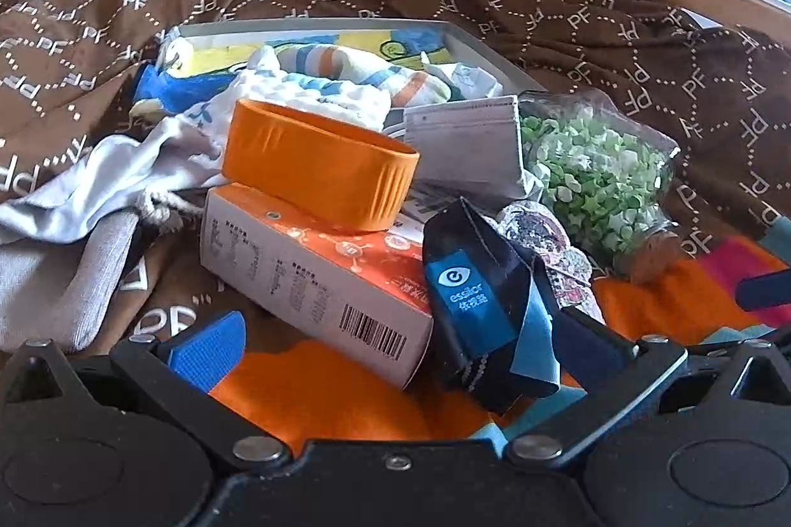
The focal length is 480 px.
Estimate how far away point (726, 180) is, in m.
0.343
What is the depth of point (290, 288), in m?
0.212
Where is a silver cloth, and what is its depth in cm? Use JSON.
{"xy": [94, 179], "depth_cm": 19.4}
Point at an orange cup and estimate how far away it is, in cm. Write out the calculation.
Position in the image: (317, 172)
Edges: (225, 146), (408, 193)
Apparent size = √((408 − 225)² + (193 − 146)²) = 189 px
Real size ≈ 9.5 cm
Distance = focal length × real size ÷ apparent size = 480 × 9.5 ÷ 189 = 24.1 cm
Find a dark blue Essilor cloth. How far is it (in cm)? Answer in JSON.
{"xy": [476, 300], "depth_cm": 19.0}
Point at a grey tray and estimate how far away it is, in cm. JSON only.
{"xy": [476, 45], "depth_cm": 54.0}
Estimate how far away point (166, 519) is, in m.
0.042
